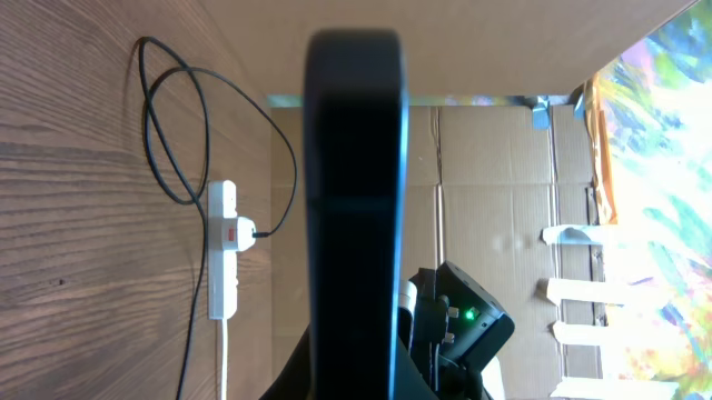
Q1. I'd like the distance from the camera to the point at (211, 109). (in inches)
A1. 22.0 in.

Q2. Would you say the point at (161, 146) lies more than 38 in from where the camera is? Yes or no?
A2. No.

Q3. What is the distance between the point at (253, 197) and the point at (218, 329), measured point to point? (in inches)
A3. 11.8 in.

